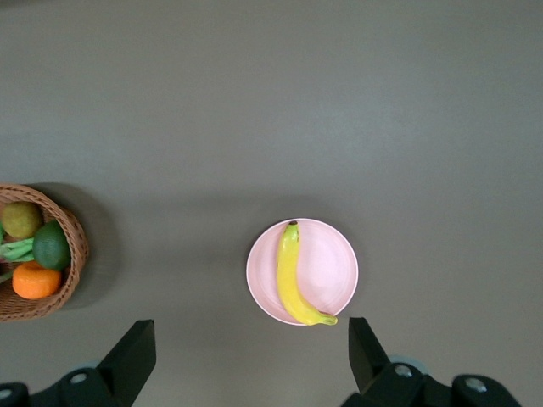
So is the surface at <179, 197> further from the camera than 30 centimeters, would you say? Yep.
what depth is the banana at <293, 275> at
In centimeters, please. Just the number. 57.3
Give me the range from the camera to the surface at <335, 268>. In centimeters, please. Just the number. 59.4
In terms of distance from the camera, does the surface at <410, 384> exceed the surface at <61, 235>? Nope.
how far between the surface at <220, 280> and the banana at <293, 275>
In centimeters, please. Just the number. 14.4
